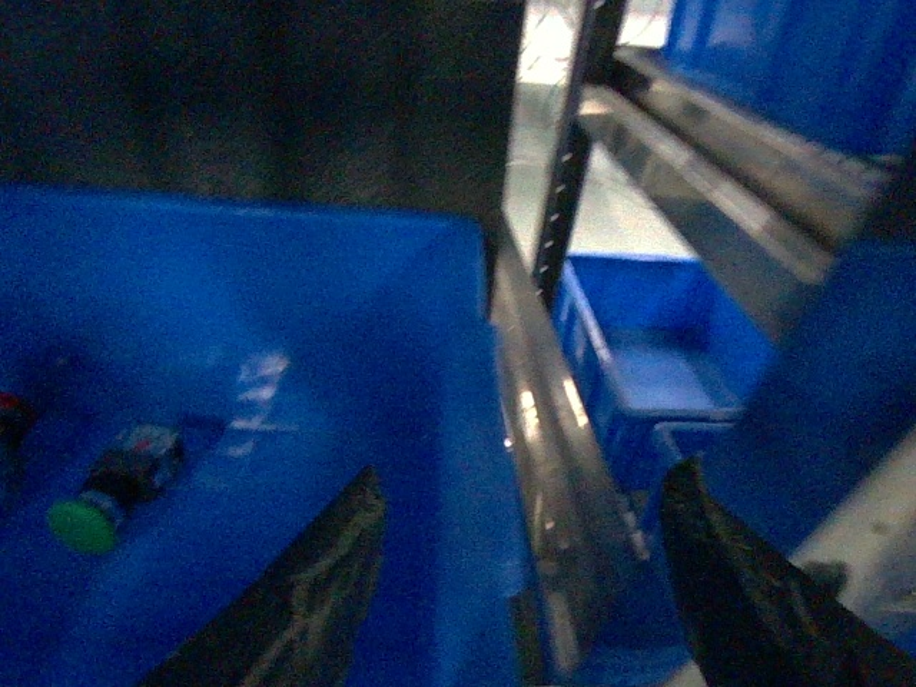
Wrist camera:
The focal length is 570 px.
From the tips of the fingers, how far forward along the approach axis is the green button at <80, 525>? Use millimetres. 136 millimetres along the approach axis.
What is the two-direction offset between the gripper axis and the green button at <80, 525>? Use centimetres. Shift 21.8 centimetres to the left and 16.1 centimetres down.
